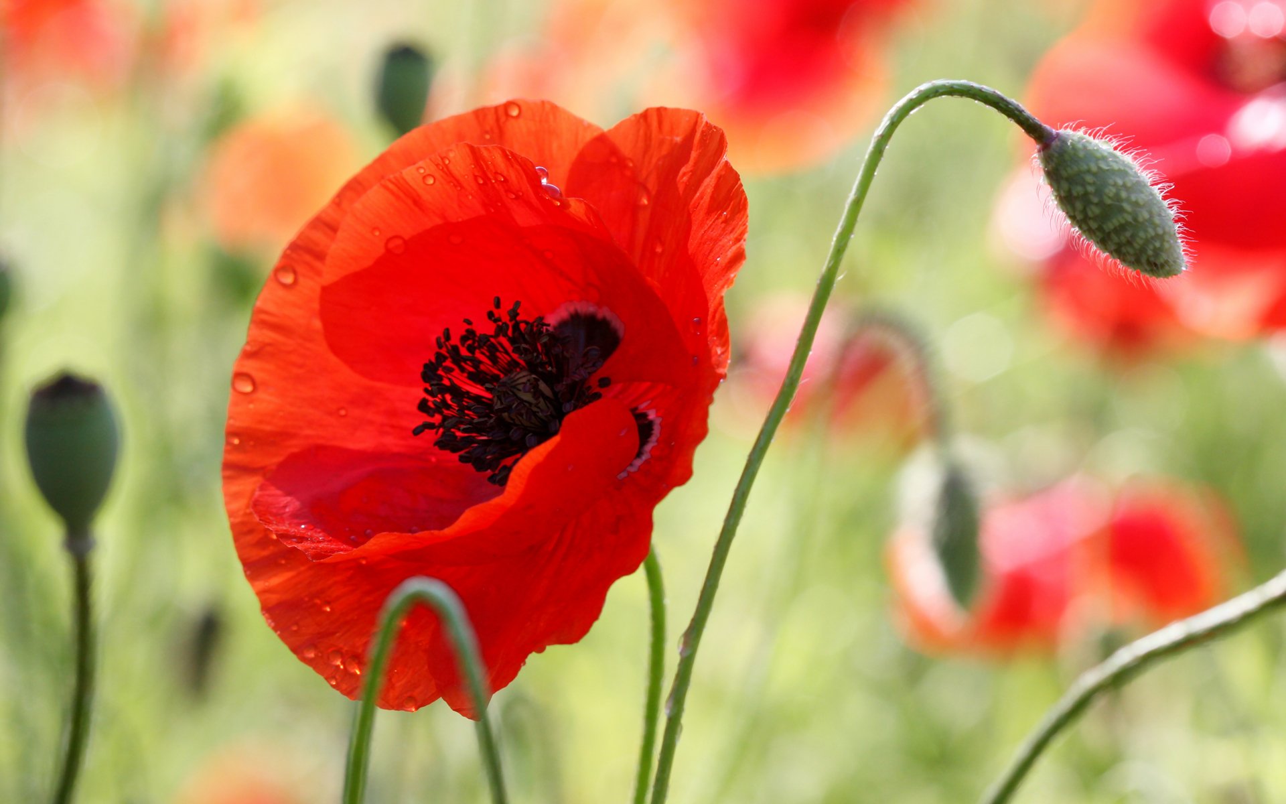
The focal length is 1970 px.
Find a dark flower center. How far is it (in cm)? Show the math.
Location: (514, 384)
Edge pixels: (414, 433), (623, 327)
Span in the image = sqrt((623 - 414)^2 + (433 - 327)^2) = 234 px
Real span: about 2.7 cm
Depth = focal length * real span / span in the image = 1970 * 2.7 / 234 = 22.7 cm
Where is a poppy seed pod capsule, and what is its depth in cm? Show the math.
Location: (72, 449)
Edge pixels: (67, 373), (79, 542)
Span in the image = sqrt((79 - 67)^2 + (542 - 373)^2) = 169 px
Real span: about 1.8 cm
Depth = focal length * real span / span in the image = 1970 * 1.8 / 169 = 21.0 cm
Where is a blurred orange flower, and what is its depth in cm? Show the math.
Location: (1072, 567)
Edge pixels: (897, 604), (1234, 534)
Span in the image = sqrt((1234 - 897)^2 + (604 - 534)^2) = 344 px
Real span: about 5.8 cm
Depth = focal length * real span / span in the image = 1970 * 5.8 / 344 = 33.2 cm
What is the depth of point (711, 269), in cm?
18.6
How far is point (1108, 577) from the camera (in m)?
0.33
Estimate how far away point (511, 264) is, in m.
0.22
